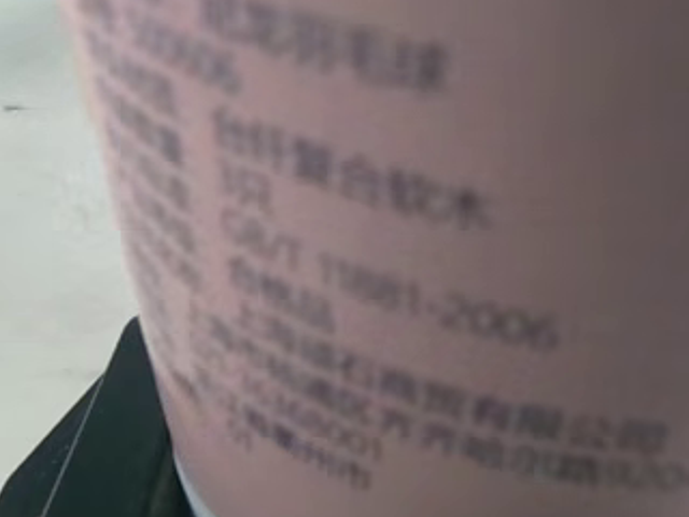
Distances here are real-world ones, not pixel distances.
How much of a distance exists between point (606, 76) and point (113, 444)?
0.149 ft

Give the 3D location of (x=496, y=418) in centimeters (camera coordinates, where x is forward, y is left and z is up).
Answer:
(5.0, -0.9, -1.0)

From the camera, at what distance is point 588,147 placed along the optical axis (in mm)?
40

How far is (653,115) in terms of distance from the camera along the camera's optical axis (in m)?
0.04

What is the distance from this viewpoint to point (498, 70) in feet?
0.13

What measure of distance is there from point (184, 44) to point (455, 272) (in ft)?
0.06

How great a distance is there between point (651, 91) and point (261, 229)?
0.076ft

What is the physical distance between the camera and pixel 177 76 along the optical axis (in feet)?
0.16

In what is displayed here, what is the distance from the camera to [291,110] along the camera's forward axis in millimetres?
45

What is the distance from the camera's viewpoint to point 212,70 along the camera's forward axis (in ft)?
0.15

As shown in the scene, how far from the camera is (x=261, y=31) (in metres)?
0.04

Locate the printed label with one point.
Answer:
[418,182]

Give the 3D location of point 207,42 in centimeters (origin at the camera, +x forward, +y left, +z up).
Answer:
(4.6, 0.7, 1.2)

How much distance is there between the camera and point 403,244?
46 millimetres
